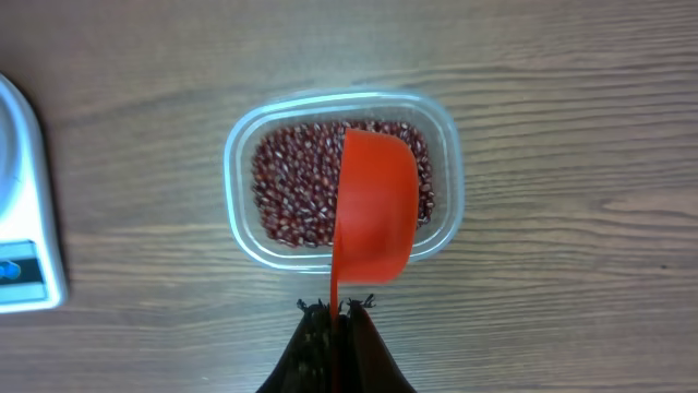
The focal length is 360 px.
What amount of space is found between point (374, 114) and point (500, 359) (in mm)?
241

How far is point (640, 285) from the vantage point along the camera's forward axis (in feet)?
0.998

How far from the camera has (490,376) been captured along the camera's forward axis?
312mm

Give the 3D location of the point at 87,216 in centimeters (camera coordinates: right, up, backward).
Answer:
(-23.0, -1.9, -31.3)

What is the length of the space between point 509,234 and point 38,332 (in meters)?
0.432

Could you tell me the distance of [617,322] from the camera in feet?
1.006

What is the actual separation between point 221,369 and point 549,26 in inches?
16.23

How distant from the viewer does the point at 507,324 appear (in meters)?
0.309

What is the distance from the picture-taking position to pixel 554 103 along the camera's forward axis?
29.8cm

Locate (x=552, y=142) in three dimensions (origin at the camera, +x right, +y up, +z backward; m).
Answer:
(0.176, 0.045, -0.300)

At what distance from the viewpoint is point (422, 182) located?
26.9 centimetres

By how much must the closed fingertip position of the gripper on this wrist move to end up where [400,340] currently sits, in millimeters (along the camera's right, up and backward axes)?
(48, -93, -218)

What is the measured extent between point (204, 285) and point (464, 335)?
234 millimetres

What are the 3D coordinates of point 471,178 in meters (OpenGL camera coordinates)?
(0.107, 0.014, -0.303)

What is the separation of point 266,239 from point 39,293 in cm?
21.9

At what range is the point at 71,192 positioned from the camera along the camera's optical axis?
1.023ft

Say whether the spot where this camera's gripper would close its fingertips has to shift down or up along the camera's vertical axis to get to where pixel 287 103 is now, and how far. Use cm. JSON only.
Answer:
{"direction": "up", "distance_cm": 9.4}

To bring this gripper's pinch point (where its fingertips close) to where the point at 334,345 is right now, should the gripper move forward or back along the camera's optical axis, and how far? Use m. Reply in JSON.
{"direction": "back", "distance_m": 0.023}

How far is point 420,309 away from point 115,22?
0.364 meters

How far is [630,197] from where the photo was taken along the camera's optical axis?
30.0 cm

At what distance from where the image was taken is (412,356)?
0.313 metres

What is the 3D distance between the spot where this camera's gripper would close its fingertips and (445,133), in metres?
0.170
